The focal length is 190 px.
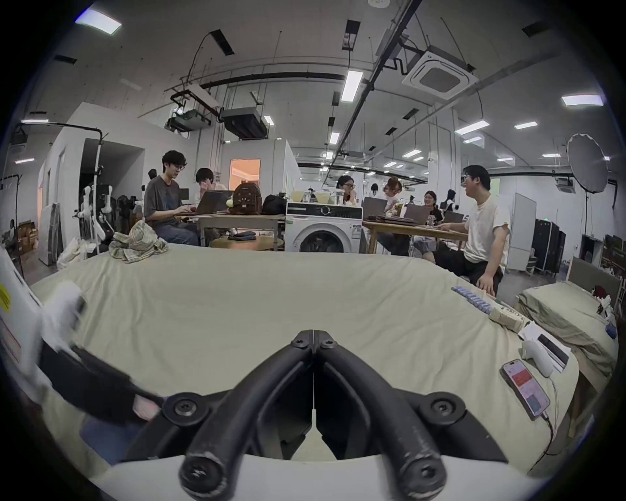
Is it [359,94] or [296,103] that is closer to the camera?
[359,94]

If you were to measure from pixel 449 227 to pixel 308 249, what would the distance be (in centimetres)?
129.9

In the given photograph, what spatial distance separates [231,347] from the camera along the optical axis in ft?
0.950

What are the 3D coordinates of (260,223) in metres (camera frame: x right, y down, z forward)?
(-0.433, -0.221, 1.486)

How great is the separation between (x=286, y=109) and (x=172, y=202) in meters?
6.134

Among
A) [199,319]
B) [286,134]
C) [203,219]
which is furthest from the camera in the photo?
[286,134]

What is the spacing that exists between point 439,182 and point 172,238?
22.768 feet

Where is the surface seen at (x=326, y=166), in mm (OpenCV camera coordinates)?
(564, -3417, 7068)

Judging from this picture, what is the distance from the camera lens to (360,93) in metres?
3.313

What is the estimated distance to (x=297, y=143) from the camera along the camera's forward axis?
6705 mm

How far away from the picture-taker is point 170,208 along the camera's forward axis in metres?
1.409

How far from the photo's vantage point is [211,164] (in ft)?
16.415

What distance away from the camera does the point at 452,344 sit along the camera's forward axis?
296 millimetres

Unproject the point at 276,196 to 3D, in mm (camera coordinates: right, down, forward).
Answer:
(-304, -454, 1487)

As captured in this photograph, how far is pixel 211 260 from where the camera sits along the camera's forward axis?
760 mm

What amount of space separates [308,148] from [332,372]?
802.0 centimetres

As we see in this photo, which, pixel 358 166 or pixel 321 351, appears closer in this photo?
pixel 321 351

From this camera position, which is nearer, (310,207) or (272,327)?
(272,327)

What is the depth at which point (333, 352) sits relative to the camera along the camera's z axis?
0.077 m

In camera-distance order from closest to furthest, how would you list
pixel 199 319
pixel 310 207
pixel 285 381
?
pixel 285 381
pixel 199 319
pixel 310 207

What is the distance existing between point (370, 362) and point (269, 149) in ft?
21.400

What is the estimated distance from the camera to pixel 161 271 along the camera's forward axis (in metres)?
0.551

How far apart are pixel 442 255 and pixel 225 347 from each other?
1.511m
